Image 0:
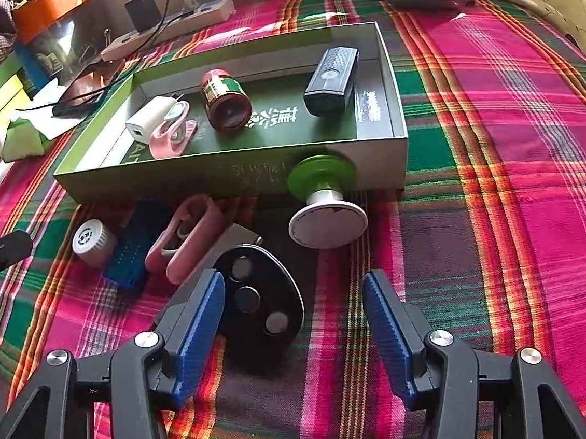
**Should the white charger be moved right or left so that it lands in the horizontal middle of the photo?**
right

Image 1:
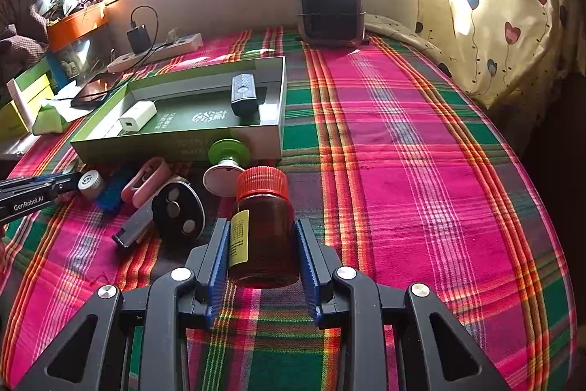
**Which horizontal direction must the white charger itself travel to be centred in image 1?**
right

